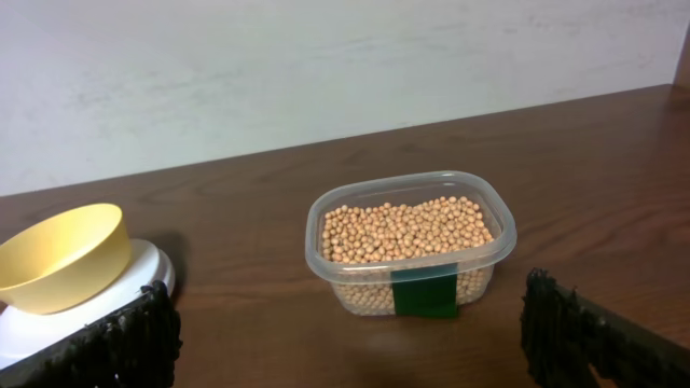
Input: In the wrist camera, up or down from the end effector centerline, how far is the white scale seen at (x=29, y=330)?
(A) up by 15.7 cm
(B) down by 15.7 cm
Output: B
Input: I'm aiming for the white scale: left or right from here?
(A) right
(B) left
Output: B
Input: The pale-yellow bowl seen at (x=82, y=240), left or right of the fingertips, and how much?
(A) left by 27.8 cm
(B) right by 27.8 cm
Output: A
Input: What distance is the white scale from the camera at?
(A) 42.7 cm
(B) 29.3 cm
Output: B
Input: Looking down the gripper's axis, how far ahead of the tips is the pale-yellow bowl?
(A) 24.1 cm
(B) 40.3 cm
Output: A
